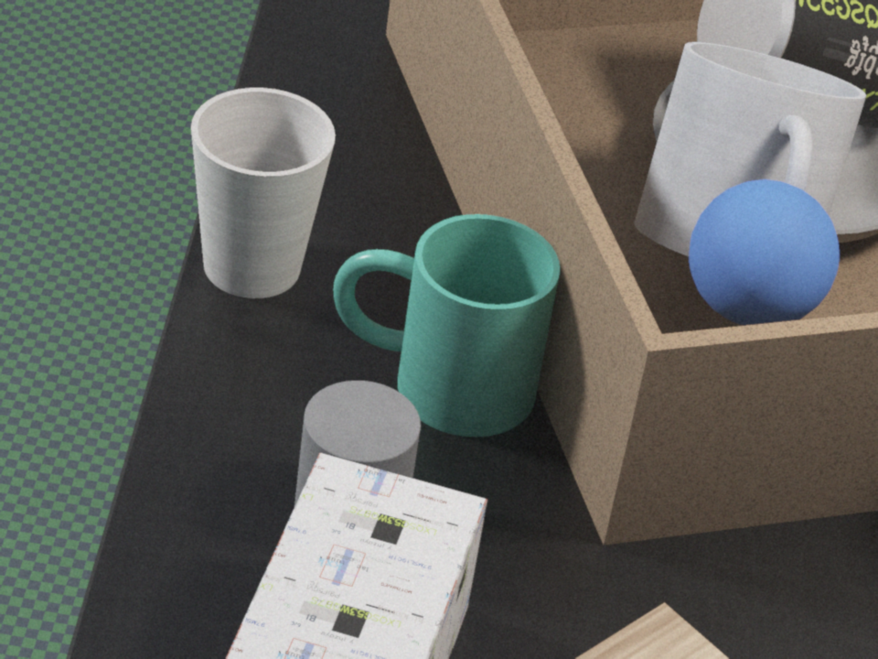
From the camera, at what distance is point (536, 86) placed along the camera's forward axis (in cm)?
117.4

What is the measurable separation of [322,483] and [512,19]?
1.491 ft

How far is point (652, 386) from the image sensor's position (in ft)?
3.467

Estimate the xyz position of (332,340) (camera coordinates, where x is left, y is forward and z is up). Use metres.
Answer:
(0.052, 1.202, -0.006)

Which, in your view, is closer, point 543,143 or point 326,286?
point 543,143

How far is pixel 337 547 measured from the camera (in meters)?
1.005

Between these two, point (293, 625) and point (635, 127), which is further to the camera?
point (635, 127)

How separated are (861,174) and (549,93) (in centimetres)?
17.8

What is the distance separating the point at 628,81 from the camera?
138.8cm

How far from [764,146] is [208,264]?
0.918 ft

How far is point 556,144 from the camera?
1.142 meters

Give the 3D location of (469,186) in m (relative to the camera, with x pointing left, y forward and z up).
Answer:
(-0.016, 1.270, 0.074)

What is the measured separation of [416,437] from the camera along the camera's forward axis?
1074 millimetres

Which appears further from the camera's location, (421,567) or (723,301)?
(723,301)

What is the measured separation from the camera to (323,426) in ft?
3.517

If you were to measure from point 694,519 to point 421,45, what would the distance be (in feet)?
1.121

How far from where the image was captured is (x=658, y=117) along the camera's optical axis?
130.9 centimetres
